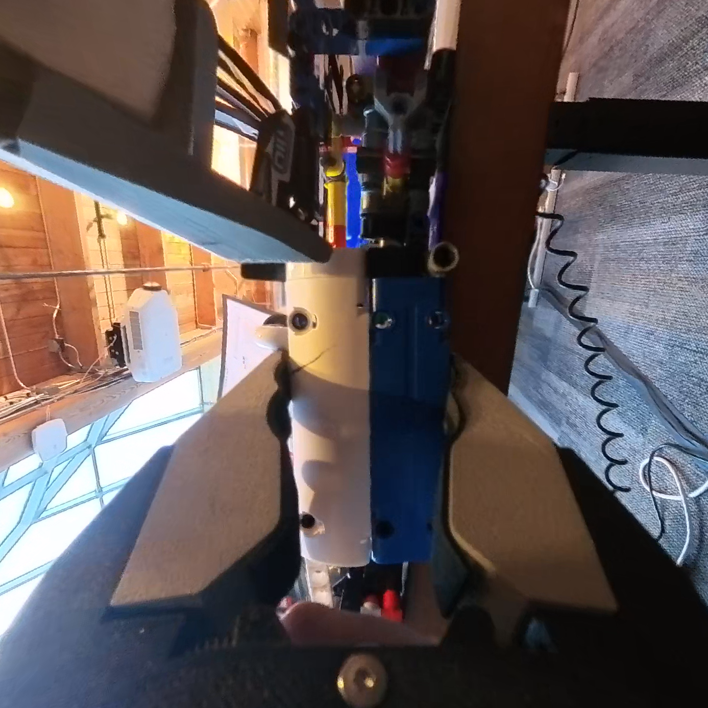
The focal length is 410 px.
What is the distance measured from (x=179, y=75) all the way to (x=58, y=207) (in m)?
4.236

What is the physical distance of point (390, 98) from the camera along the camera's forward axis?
127 millimetres

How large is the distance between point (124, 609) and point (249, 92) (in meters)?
0.172

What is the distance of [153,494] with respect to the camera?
0.259 ft

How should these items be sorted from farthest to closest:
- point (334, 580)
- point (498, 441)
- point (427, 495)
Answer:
point (334, 580)
point (427, 495)
point (498, 441)

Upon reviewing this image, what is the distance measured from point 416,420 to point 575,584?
0.067 metres

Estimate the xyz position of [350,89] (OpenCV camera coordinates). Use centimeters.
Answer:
(0.0, -8.1, 13.9)

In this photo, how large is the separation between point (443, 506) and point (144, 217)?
0.295ft

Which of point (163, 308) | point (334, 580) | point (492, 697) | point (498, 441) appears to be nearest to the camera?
point (492, 697)

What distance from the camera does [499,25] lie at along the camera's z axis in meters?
0.133

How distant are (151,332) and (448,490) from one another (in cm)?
376.4

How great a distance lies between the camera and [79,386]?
3.281m

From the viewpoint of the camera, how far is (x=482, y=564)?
6.3 centimetres

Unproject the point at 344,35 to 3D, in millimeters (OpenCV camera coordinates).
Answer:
(-2, -89, 128)

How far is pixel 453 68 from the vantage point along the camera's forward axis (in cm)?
13.4

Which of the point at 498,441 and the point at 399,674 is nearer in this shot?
the point at 399,674

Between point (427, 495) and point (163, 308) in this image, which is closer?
point (427, 495)

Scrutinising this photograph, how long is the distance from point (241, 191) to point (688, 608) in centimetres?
11.3

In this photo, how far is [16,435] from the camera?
2541mm

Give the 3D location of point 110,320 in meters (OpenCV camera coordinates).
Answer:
(-2.416, -0.291, 4.282)

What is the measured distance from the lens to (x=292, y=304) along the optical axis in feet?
0.405

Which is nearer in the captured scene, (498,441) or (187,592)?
(187,592)

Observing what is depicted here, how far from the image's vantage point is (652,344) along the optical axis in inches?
41.38
